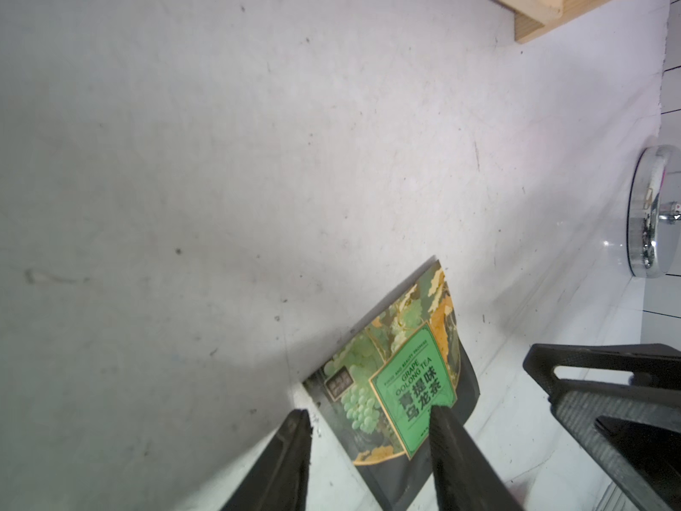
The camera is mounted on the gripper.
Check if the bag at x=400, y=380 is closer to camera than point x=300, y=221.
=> No
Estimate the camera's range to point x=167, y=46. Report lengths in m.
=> 0.073 meters
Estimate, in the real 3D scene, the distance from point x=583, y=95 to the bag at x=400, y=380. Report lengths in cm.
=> 24.3 centimeters
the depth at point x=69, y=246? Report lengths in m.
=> 0.068 meters
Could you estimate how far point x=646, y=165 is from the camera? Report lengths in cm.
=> 29.5 centimeters
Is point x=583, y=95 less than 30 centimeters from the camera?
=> Yes
